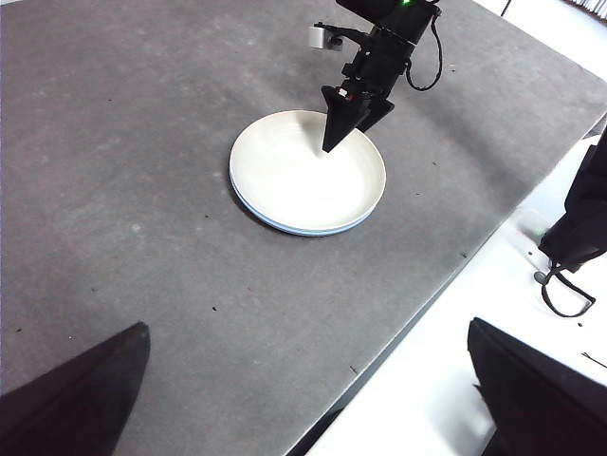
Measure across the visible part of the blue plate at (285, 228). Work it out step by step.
Real size ≈ 20.1 cm
Edges: (234, 140), (375, 207)
Apparent size = √((375 − 234)² + (207 − 140)²) = 156 px
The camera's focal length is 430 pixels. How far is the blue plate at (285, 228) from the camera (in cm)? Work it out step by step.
Distance from the camera = focal length × real size ÷ apparent size = 430 × 20.1 ÷ 156 = 55.4 cm
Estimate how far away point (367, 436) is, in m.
0.41
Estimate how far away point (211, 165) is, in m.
0.57
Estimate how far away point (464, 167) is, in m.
0.65
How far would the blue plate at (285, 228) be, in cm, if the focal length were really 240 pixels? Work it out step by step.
Distance from the camera = focal length × real size ÷ apparent size = 240 × 20.1 ÷ 156 = 30.9 cm
